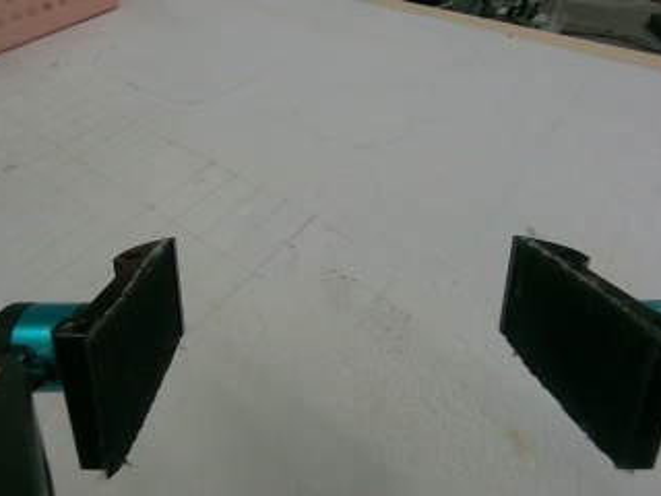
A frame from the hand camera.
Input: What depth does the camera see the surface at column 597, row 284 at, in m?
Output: 0.08
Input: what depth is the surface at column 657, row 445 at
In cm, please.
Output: 7
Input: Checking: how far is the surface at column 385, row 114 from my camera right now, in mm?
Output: 302
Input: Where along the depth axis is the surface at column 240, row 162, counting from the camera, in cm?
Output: 27
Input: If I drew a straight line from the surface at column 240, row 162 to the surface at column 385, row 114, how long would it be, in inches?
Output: 4
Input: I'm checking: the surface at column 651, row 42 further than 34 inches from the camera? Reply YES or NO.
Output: YES
